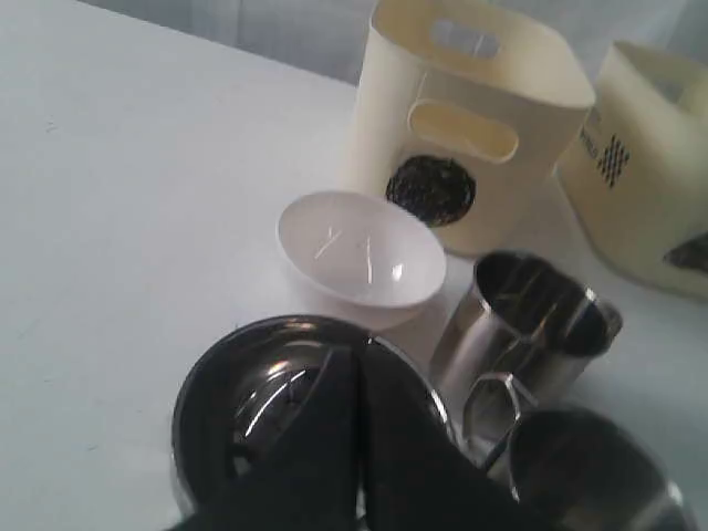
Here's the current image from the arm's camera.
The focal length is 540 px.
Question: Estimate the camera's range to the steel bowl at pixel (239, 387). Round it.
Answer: The camera is 25 cm from the steel bowl at pixel (239, 387).

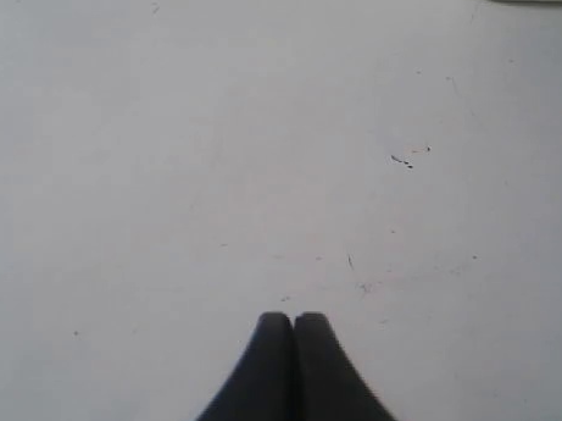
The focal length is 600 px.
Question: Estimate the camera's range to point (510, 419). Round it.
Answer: The camera is 23 cm from point (510, 419).

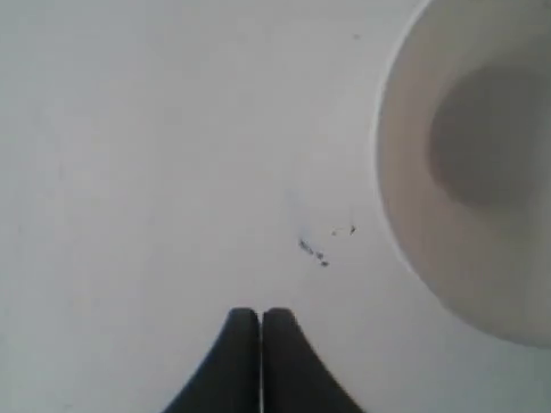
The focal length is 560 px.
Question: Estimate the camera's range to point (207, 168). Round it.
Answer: The camera is 20 cm from point (207, 168).

